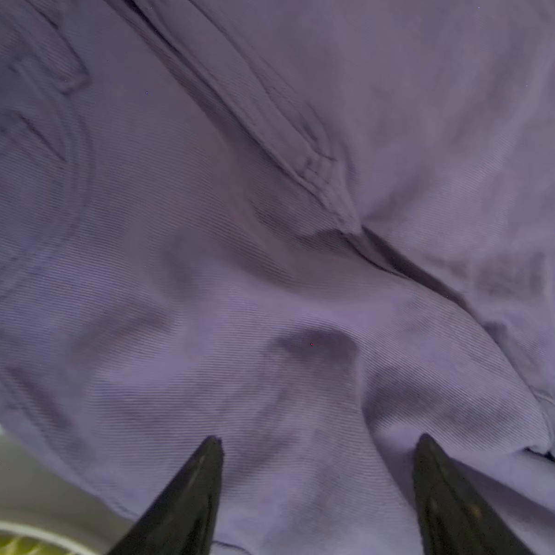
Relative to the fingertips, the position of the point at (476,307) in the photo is higher.
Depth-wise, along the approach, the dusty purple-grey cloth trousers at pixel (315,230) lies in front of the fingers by 11 centimeters.
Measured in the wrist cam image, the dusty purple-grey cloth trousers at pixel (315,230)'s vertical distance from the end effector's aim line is 3 centimeters up.
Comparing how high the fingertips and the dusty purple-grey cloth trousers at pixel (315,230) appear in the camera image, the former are lower.
